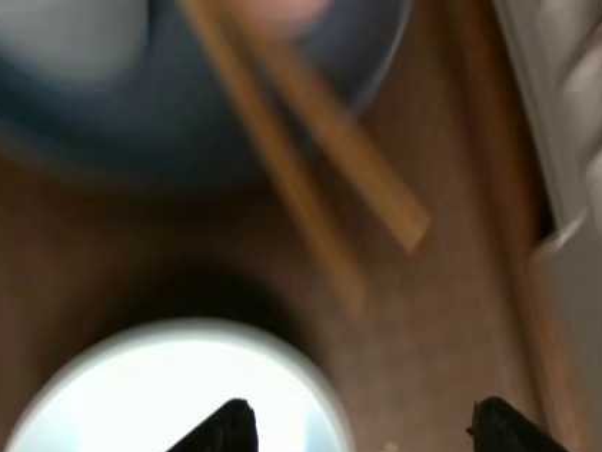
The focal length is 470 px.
Prompt: vertical gripper-frame offset to the blue plate at <149, 136> (cm)? Use a full sentence.
Response: The gripper-frame vertical offset from the gripper line to the blue plate at <149, 136> comes out to 3.0 cm up.

Prompt: Estimate how much forward motion is left before the fingertips come level with the blue plate at <149, 136>. [cm] Use a full sentence.
Response: The along-axis distance from the fingertips to the blue plate at <149, 136> works out to 13.8 cm.

Prompt: how much to nudge the hand left or right for the blue plate at <149, 136>
[cm] Use a full sentence.
Response: Lining my fingers up with the blue plate at <149, 136> takes a sideways move of 9.4 cm to the left.

